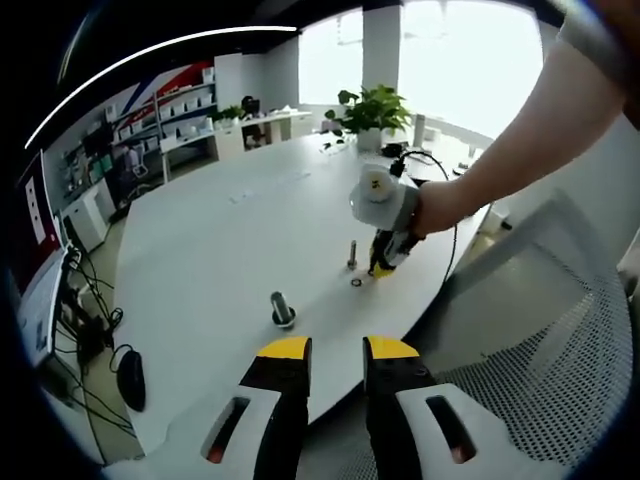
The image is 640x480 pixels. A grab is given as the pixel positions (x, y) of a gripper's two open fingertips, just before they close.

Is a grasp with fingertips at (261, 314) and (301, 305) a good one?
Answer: Yes

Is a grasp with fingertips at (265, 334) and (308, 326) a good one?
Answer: No

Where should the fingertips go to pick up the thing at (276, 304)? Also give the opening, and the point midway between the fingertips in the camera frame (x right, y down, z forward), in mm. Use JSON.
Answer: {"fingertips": [[259, 316], [303, 302]], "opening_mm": 65, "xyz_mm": [-74, 92, 279]}

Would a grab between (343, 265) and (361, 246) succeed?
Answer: Yes

